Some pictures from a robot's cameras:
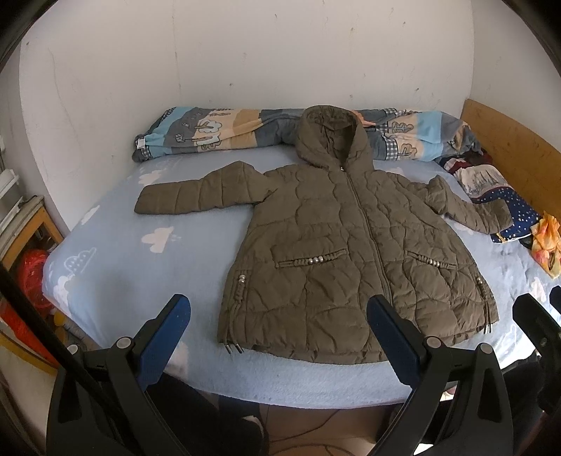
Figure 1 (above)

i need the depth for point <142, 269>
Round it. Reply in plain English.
Measured from the camera, point <142, 269> is 41 centimeters away.
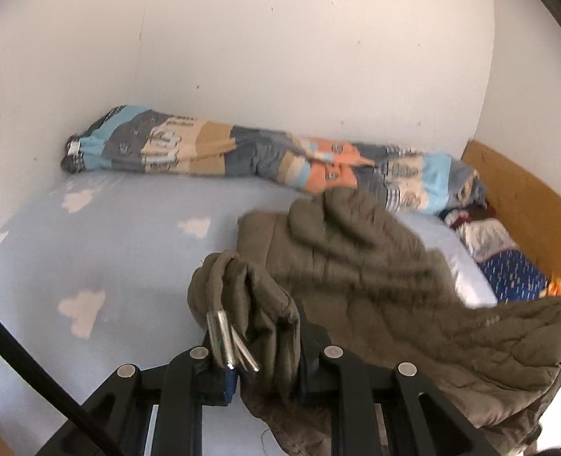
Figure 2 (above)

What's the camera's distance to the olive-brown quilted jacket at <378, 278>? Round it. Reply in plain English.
Along the camera's viewing axis, the olive-brown quilted jacket at <378, 278> is 39 centimeters out.
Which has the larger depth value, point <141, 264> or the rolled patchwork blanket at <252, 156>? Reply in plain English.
Of the pair point <141, 264> and the rolled patchwork blanket at <252, 156>, the one farther out is the rolled patchwork blanket at <252, 156>.
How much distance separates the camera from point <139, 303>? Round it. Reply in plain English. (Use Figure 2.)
The z-distance from the camera to point <139, 303> is 32 centimeters.
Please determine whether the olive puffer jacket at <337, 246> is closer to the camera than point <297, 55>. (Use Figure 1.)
yes
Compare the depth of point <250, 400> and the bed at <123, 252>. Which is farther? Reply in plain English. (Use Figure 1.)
Seen from the camera, of point <250, 400> and the bed at <123, 252> the further one is the bed at <123, 252>.
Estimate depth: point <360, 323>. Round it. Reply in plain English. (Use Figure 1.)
From the lens, point <360, 323> is about 29 centimeters away.
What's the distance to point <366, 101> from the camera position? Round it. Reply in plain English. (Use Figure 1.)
Point <366, 101> lies at roughly 104 centimeters from the camera.
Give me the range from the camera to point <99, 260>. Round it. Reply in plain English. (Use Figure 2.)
The distance from the camera to point <99, 260> is 36 centimeters.
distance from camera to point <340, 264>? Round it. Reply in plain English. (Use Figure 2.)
The camera depth at point <340, 264> is 40 centimeters.
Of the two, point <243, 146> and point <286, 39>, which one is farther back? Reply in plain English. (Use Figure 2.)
Of point <243, 146> and point <286, 39>, the camera is farther from point <286, 39>.
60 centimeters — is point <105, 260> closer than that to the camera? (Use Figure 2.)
yes
